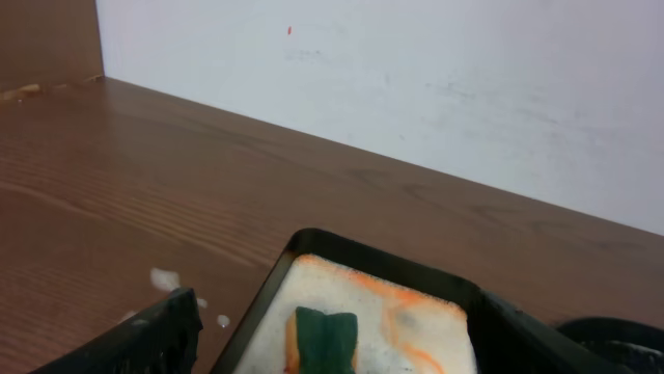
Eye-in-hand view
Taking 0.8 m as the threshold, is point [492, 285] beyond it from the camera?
no
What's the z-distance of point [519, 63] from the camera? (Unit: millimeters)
The distance from the camera to point [519, 63] is 493 mm.
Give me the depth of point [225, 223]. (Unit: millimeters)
The depth of point [225, 223] is 363 mm.
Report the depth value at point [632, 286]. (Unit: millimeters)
The camera is separated from point [632, 286] by 437 mm.
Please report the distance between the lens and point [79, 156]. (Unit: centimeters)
The estimated depth of point [79, 156] from the camera is 40.5 cm.
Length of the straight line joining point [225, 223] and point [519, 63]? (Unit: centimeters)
The straight-line distance between point [225, 223] and point [519, 63] is 46.7 cm.
